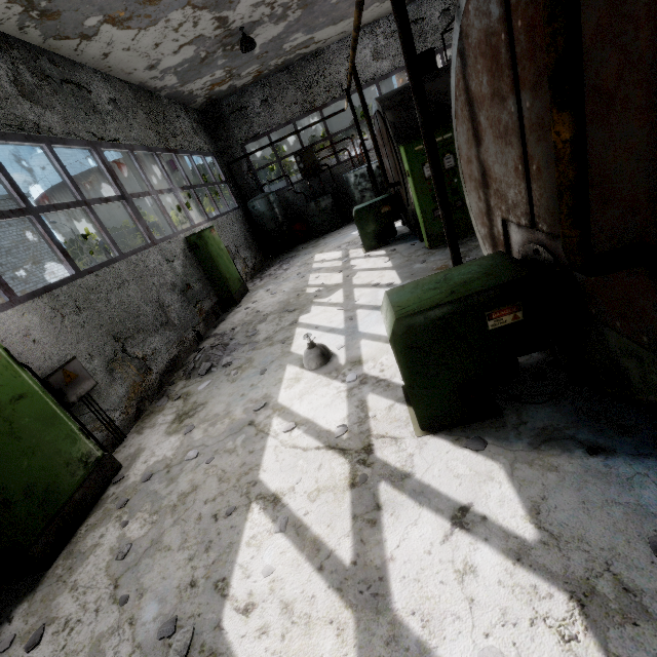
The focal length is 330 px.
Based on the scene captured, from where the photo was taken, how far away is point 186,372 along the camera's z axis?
7.05 meters

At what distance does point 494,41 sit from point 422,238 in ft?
22.0

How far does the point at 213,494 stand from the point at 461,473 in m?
2.69

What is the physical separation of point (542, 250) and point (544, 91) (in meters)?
1.20

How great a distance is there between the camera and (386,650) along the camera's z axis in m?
2.02

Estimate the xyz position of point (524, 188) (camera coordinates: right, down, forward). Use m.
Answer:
(1.64, -1.18, 2.76)

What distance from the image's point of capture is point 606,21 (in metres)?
1.55

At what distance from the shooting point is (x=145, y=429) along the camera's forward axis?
5680 millimetres

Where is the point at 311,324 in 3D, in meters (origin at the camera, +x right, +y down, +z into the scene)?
(-0.36, -0.08, 6.91)

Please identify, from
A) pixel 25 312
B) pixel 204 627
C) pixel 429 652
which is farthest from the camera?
pixel 25 312

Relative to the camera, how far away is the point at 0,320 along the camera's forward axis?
4.47 m

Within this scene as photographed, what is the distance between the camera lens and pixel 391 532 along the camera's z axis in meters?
2.62

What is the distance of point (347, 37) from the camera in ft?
44.1

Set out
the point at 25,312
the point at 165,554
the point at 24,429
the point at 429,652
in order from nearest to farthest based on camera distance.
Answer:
the point at 429,652 < the point at 165,554 < the point at 24,429 < the point at 25,312

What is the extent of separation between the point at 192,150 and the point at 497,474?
14.2 metres

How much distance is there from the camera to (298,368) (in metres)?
5.52

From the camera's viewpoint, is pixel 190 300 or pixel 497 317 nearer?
pixel 497 317

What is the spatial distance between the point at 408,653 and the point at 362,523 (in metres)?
0.88

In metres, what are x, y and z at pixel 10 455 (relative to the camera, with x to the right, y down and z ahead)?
(-3.58, 1.43, 3.71)

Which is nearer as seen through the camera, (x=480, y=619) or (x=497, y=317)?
(x=480, y=619)

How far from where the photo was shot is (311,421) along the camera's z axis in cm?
418

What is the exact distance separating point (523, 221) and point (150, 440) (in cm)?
587

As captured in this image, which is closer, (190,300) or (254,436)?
(254,436)
